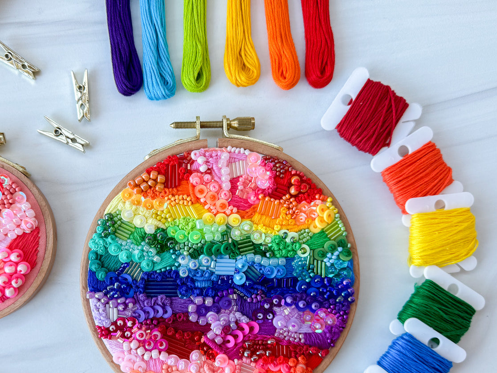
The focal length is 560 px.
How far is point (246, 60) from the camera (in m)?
0.265
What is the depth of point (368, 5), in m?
0.270
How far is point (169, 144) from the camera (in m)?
0.261
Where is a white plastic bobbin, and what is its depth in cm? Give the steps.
Position in the image: (352, 95)
Opposite edges: (335, 98), (416, 119)
Span in pixels = √((416 − 335)² + (119 − 98)²) = 84 px
True span ≈ 3.8 cm
Depth = focal length × true span ÷ span in pixels = 560 × 3.8 ÷ 84 = 25.3 cm
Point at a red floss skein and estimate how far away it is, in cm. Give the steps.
Position in the image: (372, 117)
Opposite edges: (354, 146), (390, 88)
Span in pixels = √((390 − 354)² + (146 − 88)²) = 68 px
True span ≈ 3.1 cm
Depth = focal length × true span ÷ span in pixels = 560 × 3.1 ÷ 68 = 25.5 cm
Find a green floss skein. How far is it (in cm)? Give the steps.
Position in the image: (438, 310)
Opposite edges: (410, 297), (470, 324)
Span in pixels = √((470 − 410)² + (324 − 297)²) = 66 px
True span ≈ 3.0 cm
Depth = focal length × true span ÷ span in pixels = 560 × 3.0 ÷ 66 = 25.5 cm
